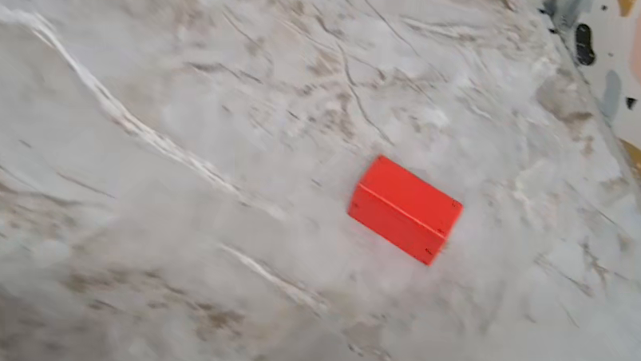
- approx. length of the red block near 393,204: 6 centimetres
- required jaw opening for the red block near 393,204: 4 centimetres
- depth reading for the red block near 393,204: 30 centimetres
